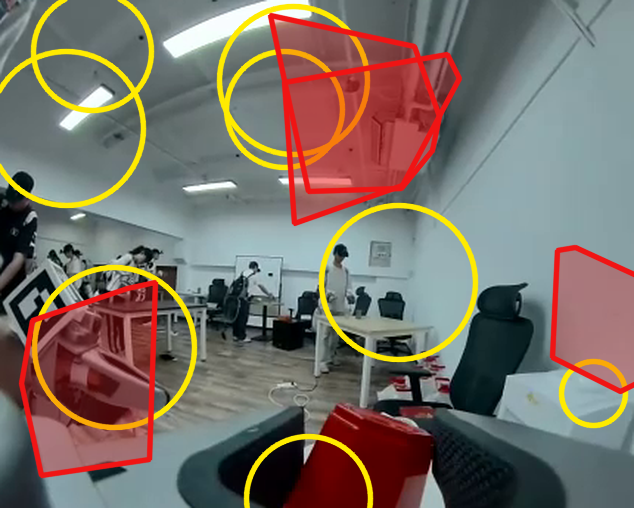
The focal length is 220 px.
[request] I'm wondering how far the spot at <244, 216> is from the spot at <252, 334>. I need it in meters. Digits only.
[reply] 2.87
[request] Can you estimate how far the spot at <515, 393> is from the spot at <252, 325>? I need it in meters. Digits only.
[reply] 5.24
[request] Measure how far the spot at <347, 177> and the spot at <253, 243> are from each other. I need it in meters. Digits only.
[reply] 2.88
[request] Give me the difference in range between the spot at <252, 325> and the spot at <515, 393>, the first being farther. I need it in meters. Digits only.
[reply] 4.64
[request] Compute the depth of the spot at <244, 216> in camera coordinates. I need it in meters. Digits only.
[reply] 5.69
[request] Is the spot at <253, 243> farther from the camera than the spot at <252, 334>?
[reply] yep
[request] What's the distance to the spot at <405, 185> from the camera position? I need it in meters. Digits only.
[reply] 4.07
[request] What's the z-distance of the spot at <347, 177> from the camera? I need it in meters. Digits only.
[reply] 3.63
